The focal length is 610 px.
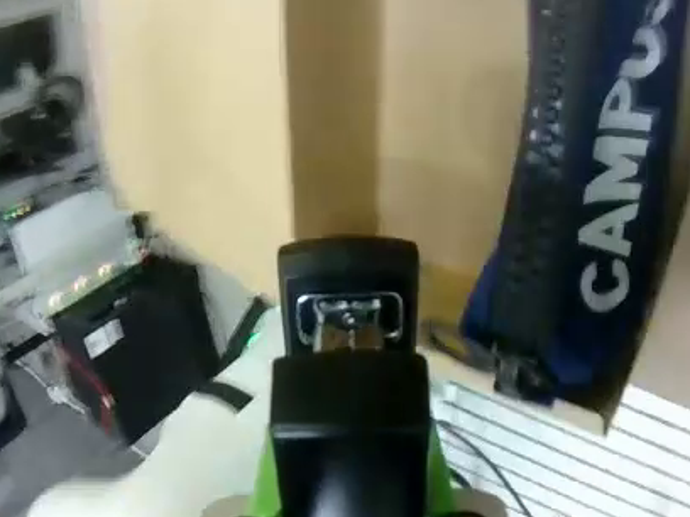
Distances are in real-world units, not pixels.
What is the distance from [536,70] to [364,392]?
14.1cm

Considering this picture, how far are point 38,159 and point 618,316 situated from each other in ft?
6.771

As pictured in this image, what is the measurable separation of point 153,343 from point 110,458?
179.5 cm

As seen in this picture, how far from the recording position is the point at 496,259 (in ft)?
0.760

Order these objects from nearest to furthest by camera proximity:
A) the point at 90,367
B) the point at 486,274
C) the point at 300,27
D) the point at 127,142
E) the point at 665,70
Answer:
the point at 665,70 < the point at 486,274 < the point at 300,27 < the point at 127,142 < the point at 90,367

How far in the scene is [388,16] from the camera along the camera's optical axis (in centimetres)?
31.5

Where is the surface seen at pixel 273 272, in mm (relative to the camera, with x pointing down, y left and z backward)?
(8, 40, -338)

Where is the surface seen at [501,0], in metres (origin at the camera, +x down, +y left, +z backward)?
(-0.129, -0.078, -0.279)

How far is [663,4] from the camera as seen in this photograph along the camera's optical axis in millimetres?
174

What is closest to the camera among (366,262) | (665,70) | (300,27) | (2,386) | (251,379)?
(366,262)

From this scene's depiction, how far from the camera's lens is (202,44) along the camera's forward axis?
1.010 ft

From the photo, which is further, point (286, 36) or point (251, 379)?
point (251, 379)

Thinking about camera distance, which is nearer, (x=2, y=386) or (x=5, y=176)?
(x=5, y=176)

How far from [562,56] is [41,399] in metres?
3.725

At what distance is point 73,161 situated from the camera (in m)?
1.921

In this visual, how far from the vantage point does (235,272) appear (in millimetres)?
366

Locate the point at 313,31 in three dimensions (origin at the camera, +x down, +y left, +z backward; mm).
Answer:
(-109, 14, -279)

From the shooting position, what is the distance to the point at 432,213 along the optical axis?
359 mm

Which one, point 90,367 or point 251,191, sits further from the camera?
point 90,367

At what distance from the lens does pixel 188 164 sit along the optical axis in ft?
1.186

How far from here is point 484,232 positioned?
34.6 centimetres

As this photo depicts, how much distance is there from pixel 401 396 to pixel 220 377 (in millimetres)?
437
